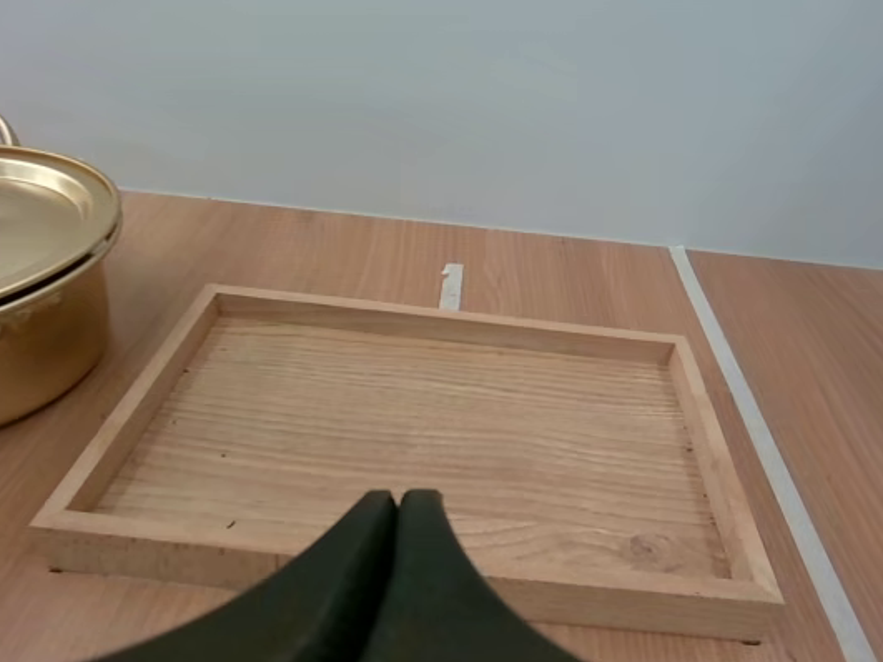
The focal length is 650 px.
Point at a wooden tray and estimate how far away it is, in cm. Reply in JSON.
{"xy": [567, 439], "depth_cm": 29.8}
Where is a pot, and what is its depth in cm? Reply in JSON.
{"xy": [29, 218], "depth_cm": 28.9}
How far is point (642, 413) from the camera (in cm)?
31.8
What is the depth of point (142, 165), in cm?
46.3
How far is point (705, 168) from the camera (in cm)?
44.8
